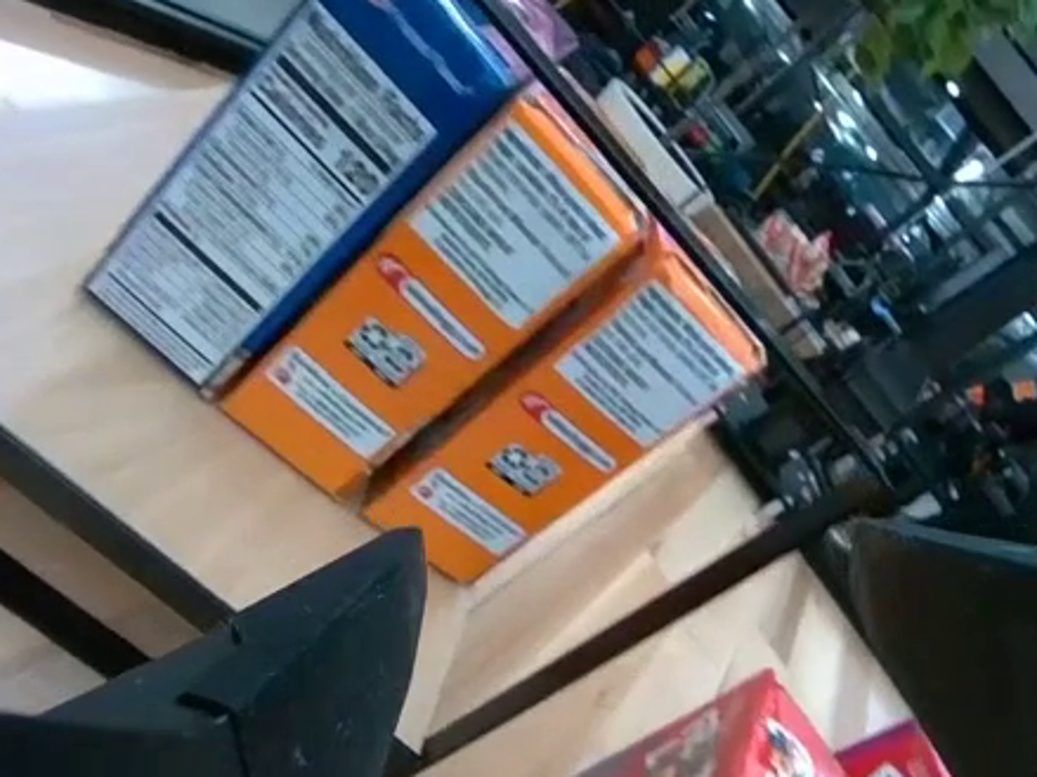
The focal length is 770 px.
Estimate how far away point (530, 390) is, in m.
0.20
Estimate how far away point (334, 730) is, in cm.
7.8
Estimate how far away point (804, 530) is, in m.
0.15
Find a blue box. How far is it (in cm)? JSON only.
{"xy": [379, 79], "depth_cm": 15.7}
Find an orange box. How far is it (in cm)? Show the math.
Pixel: (520, 227)
Edge pixels: (377, 243), (495, 362)
Apparent size = √((495 − 377)² + (362 − 243)²) = 168 px
Real size ≈ 3.9 cm
Depth = focal length × real size ÷ apparent size = 770 × 3.9 ÷ 168 = 17.9 cm
